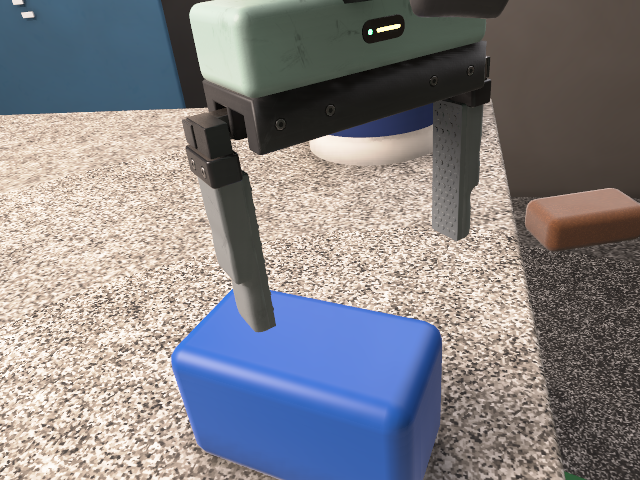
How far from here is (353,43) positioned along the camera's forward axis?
182 mm

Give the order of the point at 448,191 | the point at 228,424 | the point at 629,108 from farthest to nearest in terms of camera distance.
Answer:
1. the point at 629,108
2. the point at 228,424
3. the point at 448,191

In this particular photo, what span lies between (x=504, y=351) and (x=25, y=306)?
1.803ft

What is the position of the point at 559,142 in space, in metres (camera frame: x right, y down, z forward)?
(0.984, -0.401, 2.116)

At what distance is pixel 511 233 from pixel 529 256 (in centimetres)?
132.1

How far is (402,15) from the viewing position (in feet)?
0.617

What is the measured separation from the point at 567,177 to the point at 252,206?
2.268 metres

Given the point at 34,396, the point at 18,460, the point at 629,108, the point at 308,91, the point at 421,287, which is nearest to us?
the point at 308,91

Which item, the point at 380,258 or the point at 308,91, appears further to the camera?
the point at 380,258

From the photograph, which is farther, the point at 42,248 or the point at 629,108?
the point at 629,108

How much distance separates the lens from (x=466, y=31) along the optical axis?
0.680ft

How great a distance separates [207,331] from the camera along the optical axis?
14.79 inches

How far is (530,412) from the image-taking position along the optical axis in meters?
0.419

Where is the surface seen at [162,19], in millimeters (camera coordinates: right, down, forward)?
(-589, -824, 1925)

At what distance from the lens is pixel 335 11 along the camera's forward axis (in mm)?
173

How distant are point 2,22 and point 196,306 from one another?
82.50 inches

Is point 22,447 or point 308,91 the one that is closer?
point 308,91

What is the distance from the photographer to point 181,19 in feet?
7.226

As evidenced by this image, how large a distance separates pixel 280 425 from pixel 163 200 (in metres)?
0.597

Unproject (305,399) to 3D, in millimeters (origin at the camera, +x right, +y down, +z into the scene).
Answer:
(-9, 99, 319)

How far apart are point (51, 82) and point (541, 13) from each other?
1.969 metres

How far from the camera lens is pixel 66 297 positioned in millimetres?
633

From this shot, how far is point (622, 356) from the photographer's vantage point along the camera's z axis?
1.414 meters
